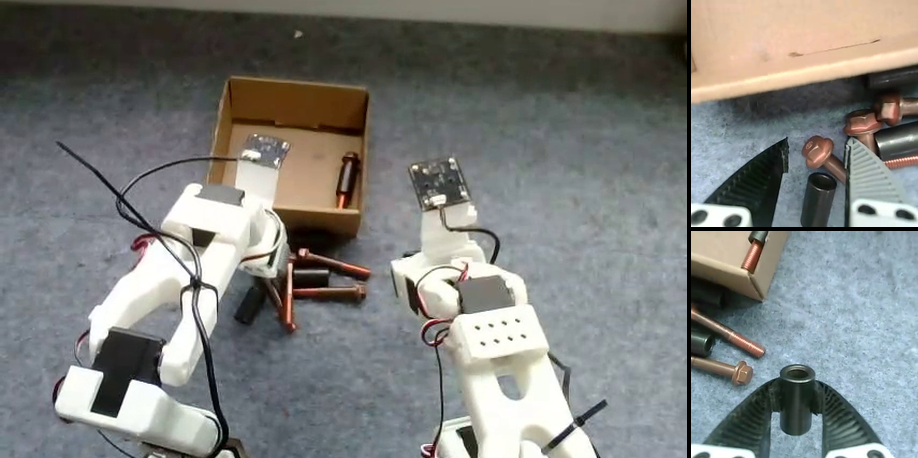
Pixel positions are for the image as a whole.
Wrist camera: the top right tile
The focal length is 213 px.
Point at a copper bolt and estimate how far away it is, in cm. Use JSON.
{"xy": [820, 155], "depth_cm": 11.5}
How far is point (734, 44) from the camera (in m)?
0.112
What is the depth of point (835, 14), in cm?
10.6
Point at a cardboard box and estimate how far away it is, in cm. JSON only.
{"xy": [788, 76], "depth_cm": 6.6}
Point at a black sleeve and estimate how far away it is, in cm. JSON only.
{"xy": [818, 200], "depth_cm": 12.6}
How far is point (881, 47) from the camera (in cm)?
8.0
